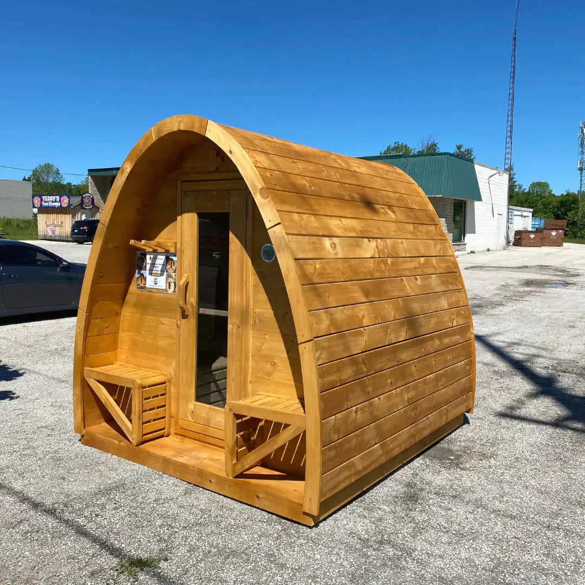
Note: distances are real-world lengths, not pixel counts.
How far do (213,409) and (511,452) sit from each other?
270 centimetres

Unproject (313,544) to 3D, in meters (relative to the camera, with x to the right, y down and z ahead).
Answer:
(0.13, 1.54, 3.47)

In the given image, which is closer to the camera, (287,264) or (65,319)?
(287,264)

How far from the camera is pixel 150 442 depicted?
4770 millimetres

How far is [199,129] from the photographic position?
3951 millimetres

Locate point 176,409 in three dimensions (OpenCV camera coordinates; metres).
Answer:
(-1.01, 1.01, 4.92)

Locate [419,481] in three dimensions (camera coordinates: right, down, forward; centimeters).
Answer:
(100, 148, 444)

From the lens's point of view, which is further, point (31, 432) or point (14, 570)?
point (31, 432)

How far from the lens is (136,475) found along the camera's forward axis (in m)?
4.42

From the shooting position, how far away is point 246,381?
442 centimetres

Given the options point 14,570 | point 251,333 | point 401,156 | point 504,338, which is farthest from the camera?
point 401,156

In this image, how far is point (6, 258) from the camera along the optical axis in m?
10.0

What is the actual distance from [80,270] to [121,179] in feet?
22.9

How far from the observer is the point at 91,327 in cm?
507

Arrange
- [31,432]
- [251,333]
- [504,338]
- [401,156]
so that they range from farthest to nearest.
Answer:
[401,156], [504,338], [31,432], [251,333]

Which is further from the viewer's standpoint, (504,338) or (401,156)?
(401,156)

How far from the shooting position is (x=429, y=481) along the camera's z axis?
445 cm

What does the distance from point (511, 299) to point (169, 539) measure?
1324 cm

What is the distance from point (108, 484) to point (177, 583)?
1.42m

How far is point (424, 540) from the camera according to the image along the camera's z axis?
3555 mm

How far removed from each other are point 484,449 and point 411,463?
830 mm

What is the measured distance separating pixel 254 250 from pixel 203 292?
0.68m

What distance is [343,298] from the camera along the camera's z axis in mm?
3787
